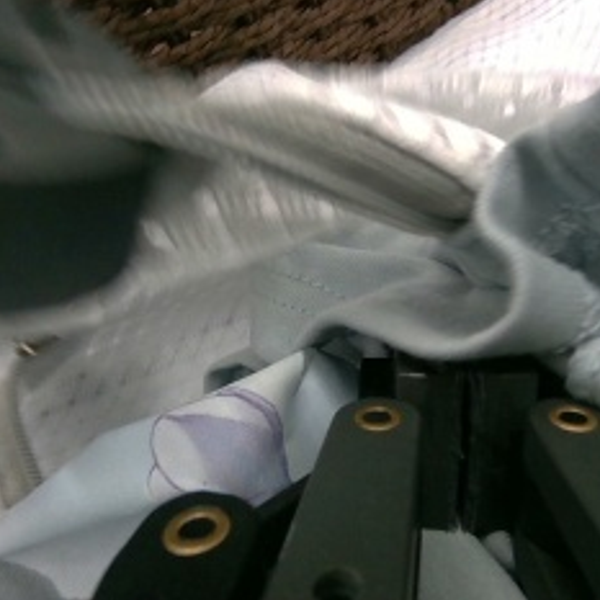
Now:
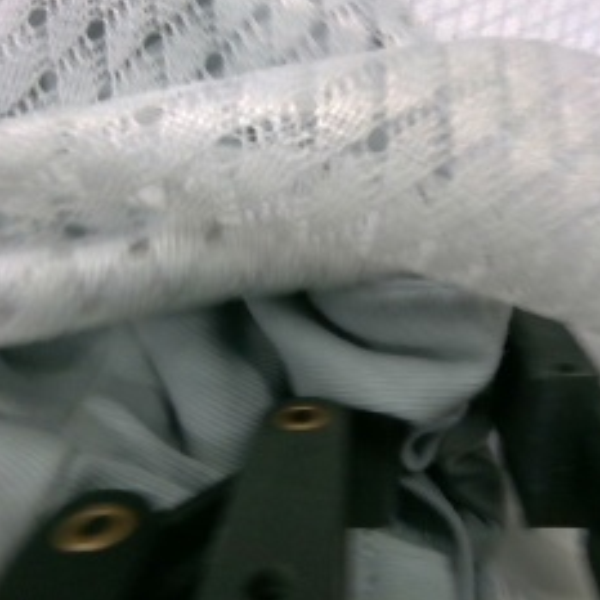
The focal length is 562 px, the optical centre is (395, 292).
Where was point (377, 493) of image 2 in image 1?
on the gripper
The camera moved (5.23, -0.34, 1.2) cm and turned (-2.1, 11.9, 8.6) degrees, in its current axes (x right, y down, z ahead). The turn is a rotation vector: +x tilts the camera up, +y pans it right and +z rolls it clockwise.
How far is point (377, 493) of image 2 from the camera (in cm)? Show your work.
Match in image 1: it moves with the camera, so can't triangulate
Estimated depth ≈ 7.6 cm
